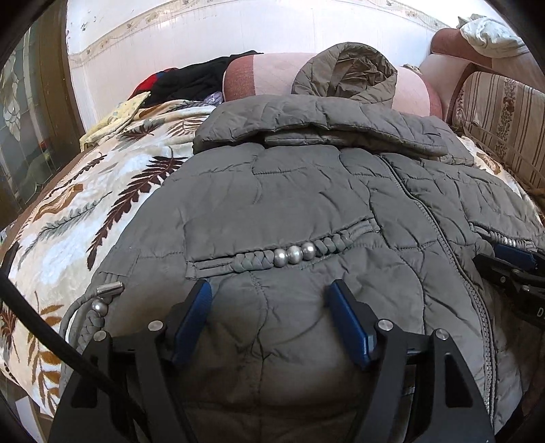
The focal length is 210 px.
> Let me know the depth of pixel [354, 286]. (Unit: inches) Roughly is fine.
~4 inches
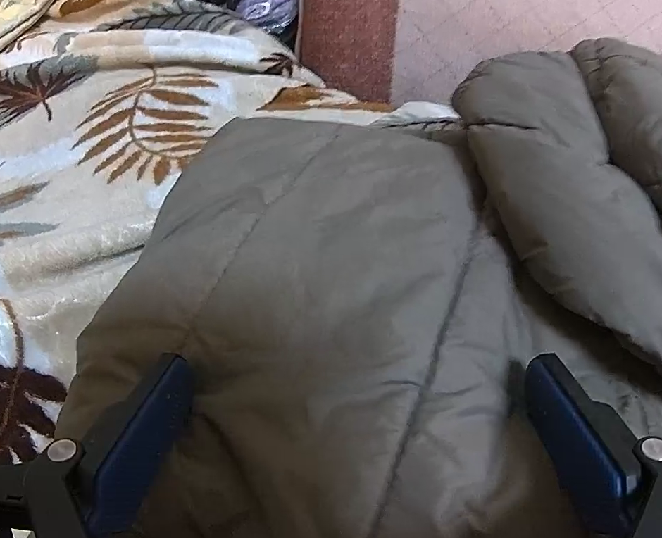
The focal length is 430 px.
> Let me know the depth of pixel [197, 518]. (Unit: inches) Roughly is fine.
~4 inches
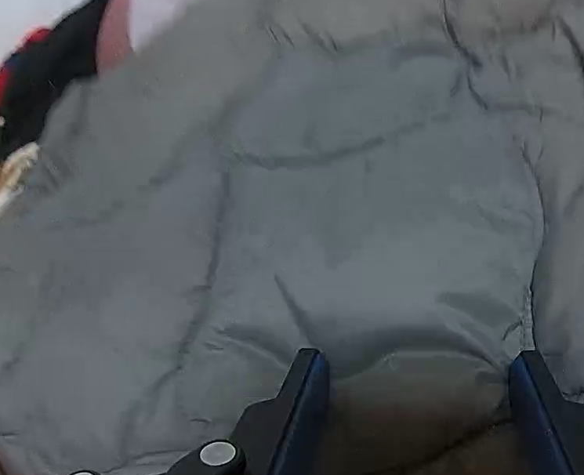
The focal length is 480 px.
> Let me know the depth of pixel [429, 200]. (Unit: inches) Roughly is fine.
~6 inches
